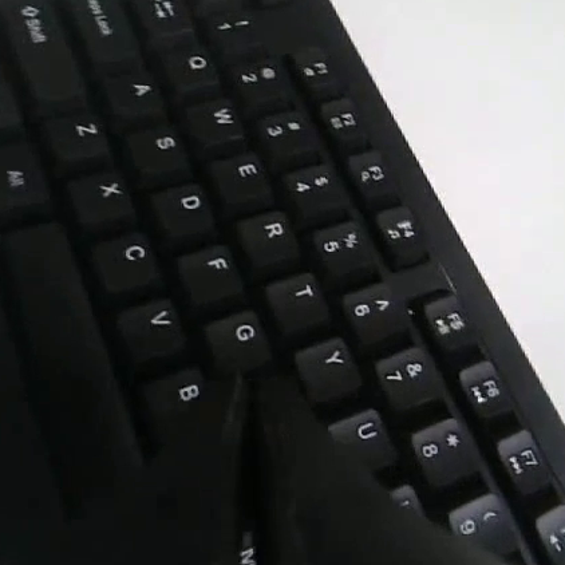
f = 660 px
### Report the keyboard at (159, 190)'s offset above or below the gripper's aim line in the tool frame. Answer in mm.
up by 31 millimetres

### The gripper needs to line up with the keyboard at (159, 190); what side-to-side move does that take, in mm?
left by 23 millimetres

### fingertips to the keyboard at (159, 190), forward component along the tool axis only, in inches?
2.8 inches

